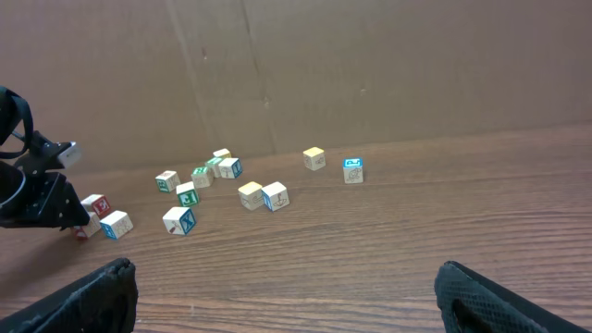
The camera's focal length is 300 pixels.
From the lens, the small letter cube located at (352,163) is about 48.3 centimetres away.
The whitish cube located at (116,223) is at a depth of 45.8 centimetres.
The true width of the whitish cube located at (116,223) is 4.0 centimetres.
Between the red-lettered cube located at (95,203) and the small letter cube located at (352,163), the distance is 45.8 centimetres.
